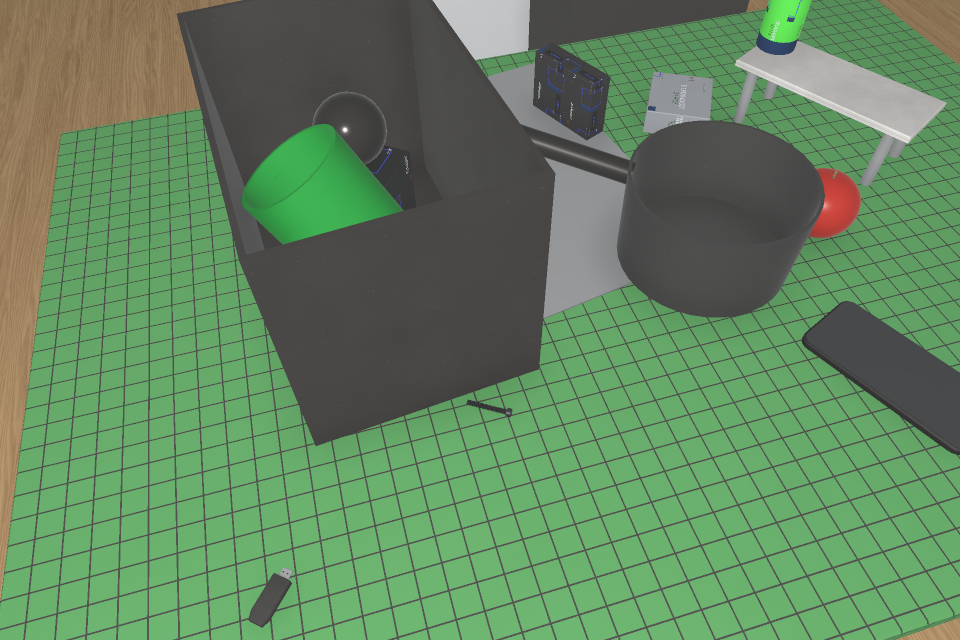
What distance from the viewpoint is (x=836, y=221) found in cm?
67.7

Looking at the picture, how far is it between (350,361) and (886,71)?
2.605 ft

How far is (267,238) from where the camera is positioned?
726mm

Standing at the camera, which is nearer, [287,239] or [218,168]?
[218,168]

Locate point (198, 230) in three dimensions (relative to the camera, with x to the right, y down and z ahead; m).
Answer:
(-0.293, -0.093, 0.742)

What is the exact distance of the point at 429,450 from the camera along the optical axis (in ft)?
1.90

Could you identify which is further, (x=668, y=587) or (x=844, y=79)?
(x=844, y=79)

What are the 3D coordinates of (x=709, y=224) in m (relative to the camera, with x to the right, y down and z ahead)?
(0.234, -0.097, 0.726)

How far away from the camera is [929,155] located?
0.80 meters

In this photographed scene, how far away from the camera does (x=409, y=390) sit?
0.57m

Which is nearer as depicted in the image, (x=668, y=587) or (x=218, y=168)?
(x=218, y=168)

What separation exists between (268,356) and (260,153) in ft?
0.69

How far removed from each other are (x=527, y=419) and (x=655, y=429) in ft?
0.35

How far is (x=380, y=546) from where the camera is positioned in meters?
0.53

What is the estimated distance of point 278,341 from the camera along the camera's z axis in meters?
0.47

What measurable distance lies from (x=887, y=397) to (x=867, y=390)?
0.052ft

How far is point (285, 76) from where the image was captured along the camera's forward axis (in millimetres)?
654
